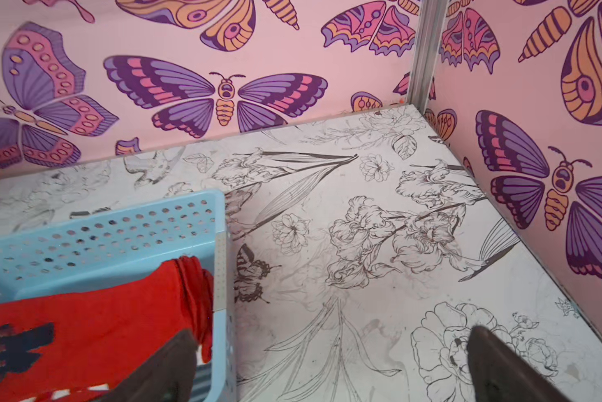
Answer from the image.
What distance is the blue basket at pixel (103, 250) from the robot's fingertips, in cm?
38.1

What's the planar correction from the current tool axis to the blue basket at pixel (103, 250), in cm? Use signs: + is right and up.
(-28.6, -13.3)

